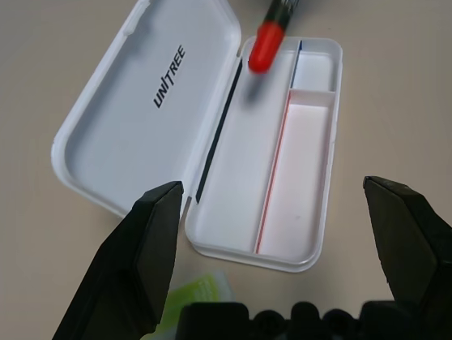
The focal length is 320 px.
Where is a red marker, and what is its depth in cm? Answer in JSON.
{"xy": [270, 33], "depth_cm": 23.1}
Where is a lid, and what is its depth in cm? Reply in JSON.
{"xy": [134, 135], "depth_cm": 17.6}
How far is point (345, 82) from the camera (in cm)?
26.6
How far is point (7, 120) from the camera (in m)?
0.277
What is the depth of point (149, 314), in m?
0.087
